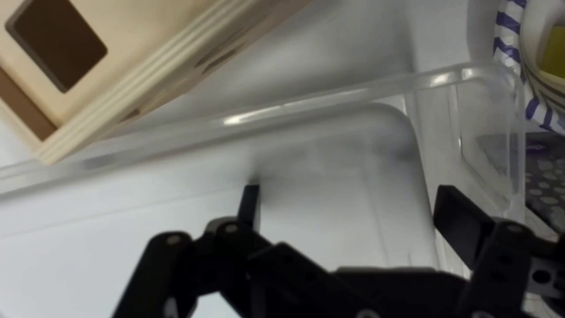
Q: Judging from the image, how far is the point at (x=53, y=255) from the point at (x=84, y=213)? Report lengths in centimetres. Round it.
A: Estimated: 4 centimetres.
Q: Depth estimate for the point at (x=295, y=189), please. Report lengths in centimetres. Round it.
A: 16 centimetres, roughly.
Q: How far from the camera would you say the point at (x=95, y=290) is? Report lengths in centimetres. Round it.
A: 20 centimetres from the camera.
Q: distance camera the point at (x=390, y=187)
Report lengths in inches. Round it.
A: It's about 6 inches away.
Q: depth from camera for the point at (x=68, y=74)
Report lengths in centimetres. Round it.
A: The camera is 15 centimetres from the point at (x=68, y=74).
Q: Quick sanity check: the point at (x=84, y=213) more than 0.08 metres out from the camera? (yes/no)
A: Yes
